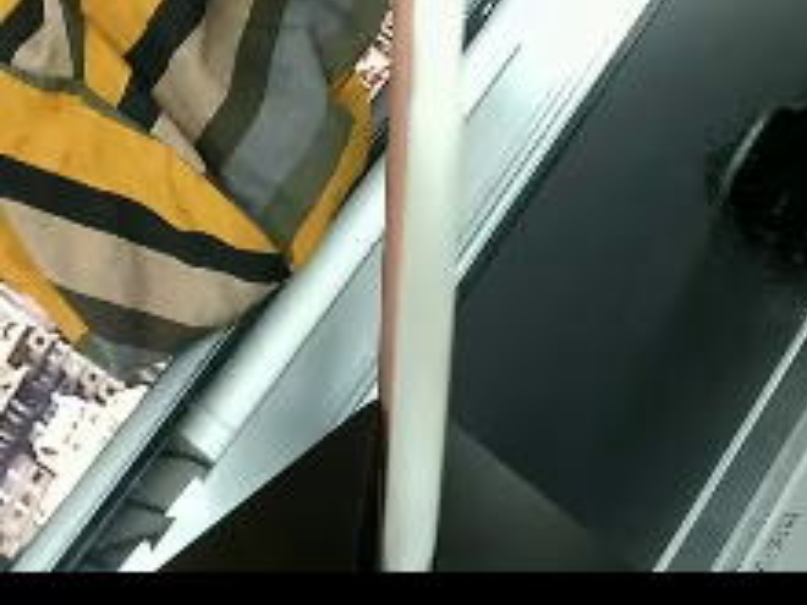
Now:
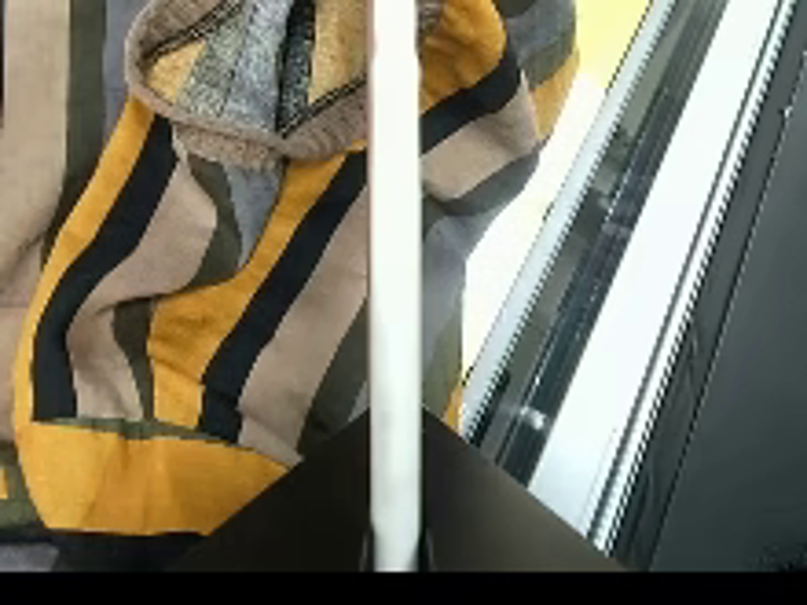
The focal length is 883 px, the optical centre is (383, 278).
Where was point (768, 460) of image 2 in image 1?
[715, 50]
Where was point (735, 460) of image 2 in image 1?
[684, 47]
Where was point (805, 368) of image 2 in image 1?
out of view
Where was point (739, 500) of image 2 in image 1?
[679, 79]
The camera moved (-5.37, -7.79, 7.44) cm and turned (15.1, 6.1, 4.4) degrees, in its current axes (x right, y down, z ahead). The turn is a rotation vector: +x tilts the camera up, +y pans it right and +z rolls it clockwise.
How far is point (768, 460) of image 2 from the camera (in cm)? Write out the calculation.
Match in image 1: (715, 50)
Lens distortion: small
Without the rotation = (715, 50) rotated by (-15.1, -6.1, -4.4) degrees = (593, 271)
Disparity in y = 271 - 460 = -189 px
Pixels from centre = 271 - 278 = -7 px
Depth = (focal length × move down - pixels from centre × move ahead) / disparity = (883 × (-7.79) - (-7) × 7.44) / (-189) = (-6878.57 - (-52.08)) / (-189) = -6826.49 / (-189) = 36.1 cm
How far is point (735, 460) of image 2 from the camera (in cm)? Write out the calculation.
Match in image 1: (684, 47)
Lens distortion: small
Without the rotation = (684, 47) rotated by (-15.1, -6.1, -4.4) degrees = (565, 270)
Disparity in y = 270 - 460 = -190 px
Pixels from centre = 270 - 278 = -8 px
Depth = (focal length × move down - pixels from centre × move ahead) / disparity = (883 × (-7.79) - (-8) × 7.44) / (-190) = (-6878.57 - (-59.52)) / (-190) = -6819.05 / (-190) = 35.9 cm
